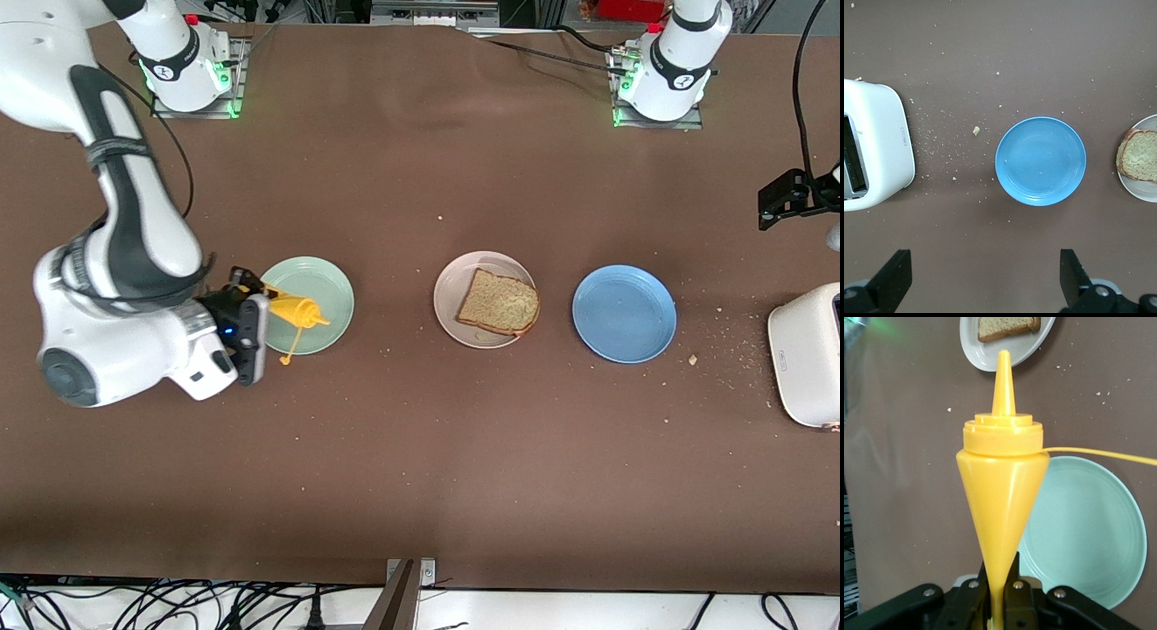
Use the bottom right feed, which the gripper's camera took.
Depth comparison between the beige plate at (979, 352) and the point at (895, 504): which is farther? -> The farther one is the point at (895, 504).
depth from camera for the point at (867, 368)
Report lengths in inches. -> About 29.0 in.
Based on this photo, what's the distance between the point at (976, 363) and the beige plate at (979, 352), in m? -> It's about 0.027 m.
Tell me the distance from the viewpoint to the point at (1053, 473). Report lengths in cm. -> Roughly 34.3 cm from the viewpoint.
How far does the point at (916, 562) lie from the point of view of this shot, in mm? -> Roughly 571 mm.
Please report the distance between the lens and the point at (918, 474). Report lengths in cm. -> The point at (918, 474) sits about 57.1 cm away.
